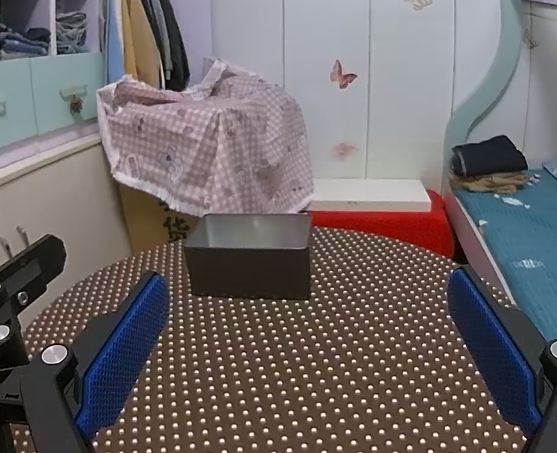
**Of the spot at [482, 275] and the spot at [316, 69], which one is farther from the camera?**
spot at [316, 69]

**What distance is the spot at [131, 83] from the camera at in mm?**
1158

**I'm wondering how far the spot at [131, 83] is from the spot at [108, 412]. (Unit: mm)**
1292

**Relative to the camera, is the spot at [63, 214] nearer than the spot at [444, 171]? (yes/no)**
yes

**i need the depth for the spot at [436, 379]
(Unit: mm)**
296

**I'm checking: the spot at [108, 412] further than 40 millimeters from the camera? (yes/no)**
yes

